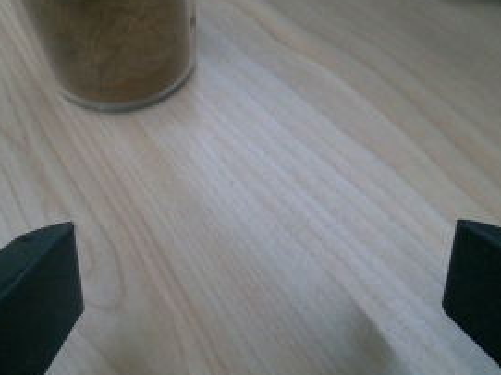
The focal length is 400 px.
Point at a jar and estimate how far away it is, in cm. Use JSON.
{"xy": [115, 34], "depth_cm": 10.7}
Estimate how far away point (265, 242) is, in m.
0.111
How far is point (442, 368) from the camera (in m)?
0.099
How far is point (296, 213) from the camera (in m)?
0.116
